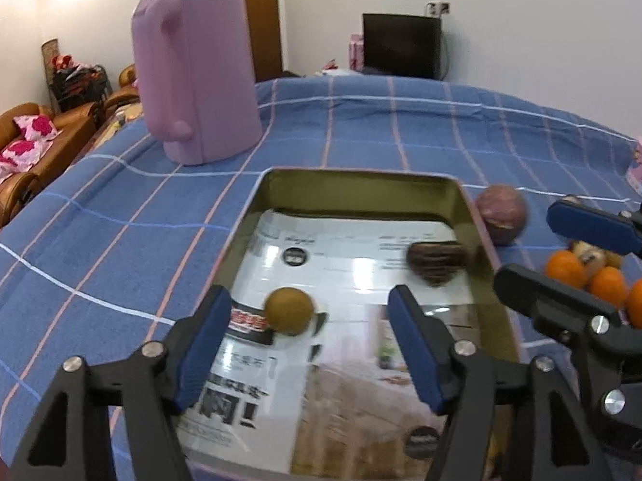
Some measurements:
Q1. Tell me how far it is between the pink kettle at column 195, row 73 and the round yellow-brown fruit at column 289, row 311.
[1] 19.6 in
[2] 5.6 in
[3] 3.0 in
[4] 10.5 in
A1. [4]

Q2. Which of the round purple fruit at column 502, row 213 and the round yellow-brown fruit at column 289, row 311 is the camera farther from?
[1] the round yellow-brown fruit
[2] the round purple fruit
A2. [2]

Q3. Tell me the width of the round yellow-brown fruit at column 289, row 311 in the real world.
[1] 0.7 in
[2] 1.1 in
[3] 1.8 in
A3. [2]

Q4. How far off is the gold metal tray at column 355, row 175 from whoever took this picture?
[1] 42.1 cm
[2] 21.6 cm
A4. [2]

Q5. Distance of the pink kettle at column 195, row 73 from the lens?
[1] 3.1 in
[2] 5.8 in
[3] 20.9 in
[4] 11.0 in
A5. [4]

